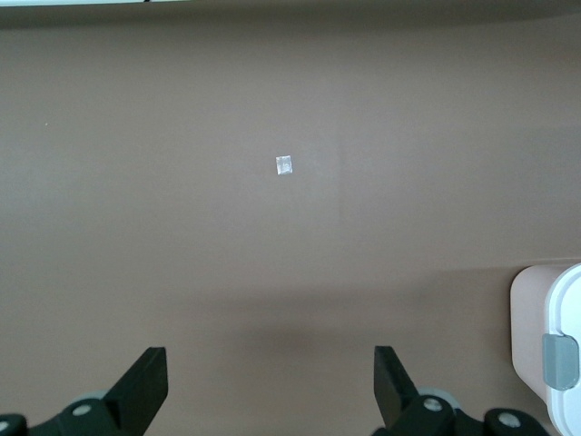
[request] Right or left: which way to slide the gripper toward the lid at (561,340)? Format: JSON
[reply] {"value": "right"}
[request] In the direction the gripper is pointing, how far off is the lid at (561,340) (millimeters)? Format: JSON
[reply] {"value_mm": 249}
